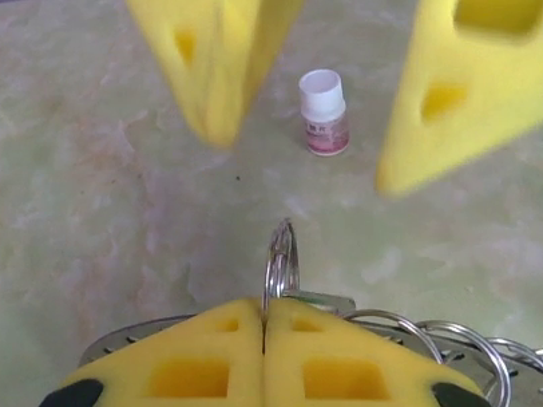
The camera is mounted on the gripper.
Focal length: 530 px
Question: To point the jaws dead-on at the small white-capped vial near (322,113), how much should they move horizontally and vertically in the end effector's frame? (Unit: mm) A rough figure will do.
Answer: right 34 millimetres, down 76 millimetres

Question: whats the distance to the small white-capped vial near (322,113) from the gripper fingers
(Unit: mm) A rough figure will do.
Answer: 232 millimetres

